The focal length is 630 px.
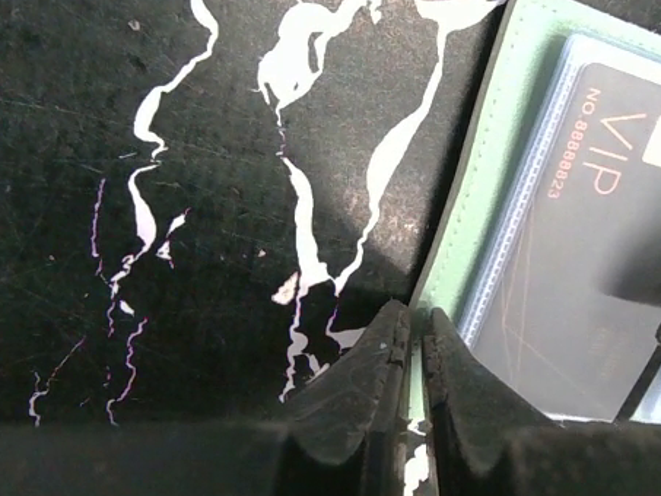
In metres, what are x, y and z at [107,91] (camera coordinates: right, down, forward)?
(-0.039, -0.028, 0.117)

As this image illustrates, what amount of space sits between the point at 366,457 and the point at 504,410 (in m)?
0.024

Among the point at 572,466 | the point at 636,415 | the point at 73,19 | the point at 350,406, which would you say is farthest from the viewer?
the point at 636,415

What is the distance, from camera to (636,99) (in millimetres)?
132

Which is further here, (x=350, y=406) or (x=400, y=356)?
(x=400, y=356)

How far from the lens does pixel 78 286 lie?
0.422 ft

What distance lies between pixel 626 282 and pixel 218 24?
0.111 metres

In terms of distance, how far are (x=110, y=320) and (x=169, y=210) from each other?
1.00 inches

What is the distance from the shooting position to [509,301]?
14.7cm

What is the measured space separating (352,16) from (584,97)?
5.3 centimetres

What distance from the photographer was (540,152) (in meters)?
0.134

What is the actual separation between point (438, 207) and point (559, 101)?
0.116 feet

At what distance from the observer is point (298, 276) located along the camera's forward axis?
14.0 cm

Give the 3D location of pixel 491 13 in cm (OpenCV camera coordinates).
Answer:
(3.4, -4.9, 12.9)

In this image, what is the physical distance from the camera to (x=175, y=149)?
0.124 m

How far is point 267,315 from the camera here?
141 mm

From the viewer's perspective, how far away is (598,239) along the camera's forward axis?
14.4cm

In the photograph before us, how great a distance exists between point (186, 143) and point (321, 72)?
29mm

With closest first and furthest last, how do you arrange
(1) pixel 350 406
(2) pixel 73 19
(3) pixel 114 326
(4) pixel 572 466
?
(4) pixel 572 466 → (1) pixel 350 406 → (2) pixel 73 19 → (3) pixel 114 326

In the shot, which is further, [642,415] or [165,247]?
[642,415]

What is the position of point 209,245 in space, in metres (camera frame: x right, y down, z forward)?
(-0.024, 0.000, 0.132)

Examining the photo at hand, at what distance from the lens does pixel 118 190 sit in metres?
0.124

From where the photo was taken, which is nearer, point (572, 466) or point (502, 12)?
point (572, 466)
